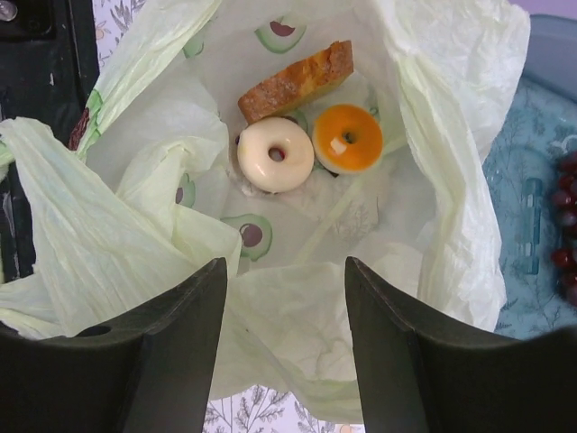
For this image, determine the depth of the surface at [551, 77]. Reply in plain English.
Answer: The surface at [551, 77] has a depth from the camera of 38.7 cm.
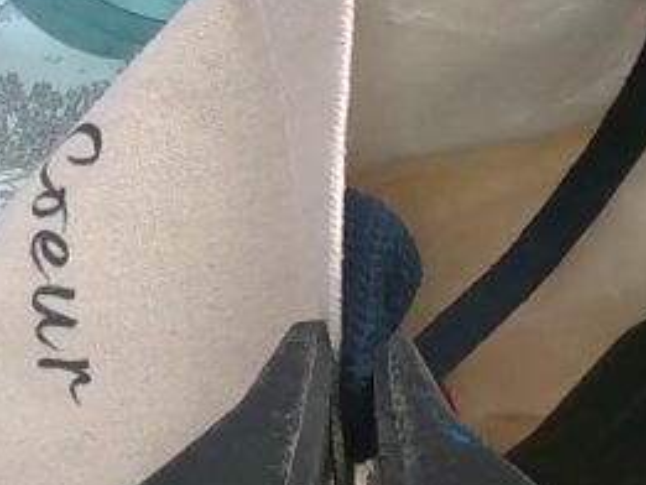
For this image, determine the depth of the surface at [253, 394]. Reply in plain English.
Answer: The surface at [253, 394] has a depth from the camera of 11.3 cm.
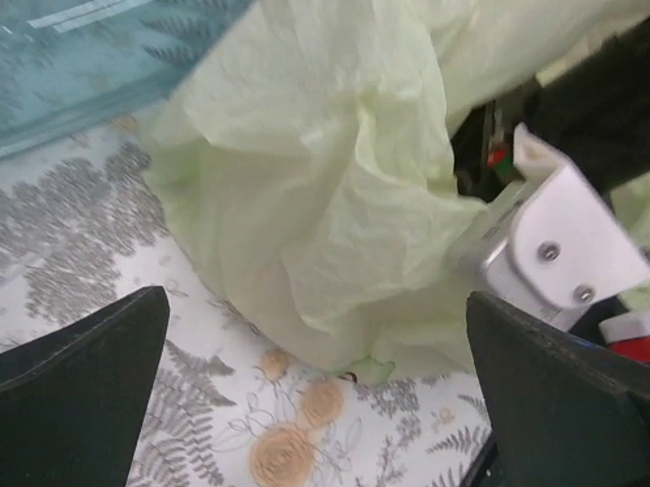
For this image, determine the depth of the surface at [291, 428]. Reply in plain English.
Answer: The surface at [291, 428] has a depth from the camera of 31.5 cm.
